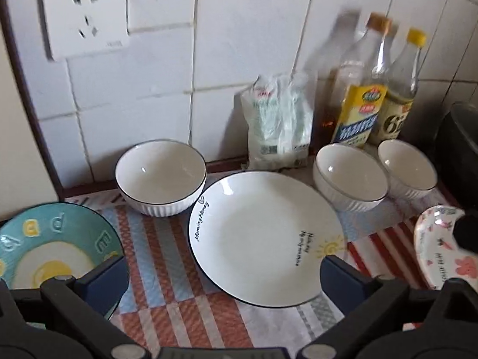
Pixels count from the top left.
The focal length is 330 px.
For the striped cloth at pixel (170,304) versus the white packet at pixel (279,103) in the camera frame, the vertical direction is down.
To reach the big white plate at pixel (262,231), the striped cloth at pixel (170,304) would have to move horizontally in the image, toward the right.
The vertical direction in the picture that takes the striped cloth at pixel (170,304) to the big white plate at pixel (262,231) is up.
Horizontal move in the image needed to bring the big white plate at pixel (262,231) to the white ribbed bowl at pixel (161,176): left.
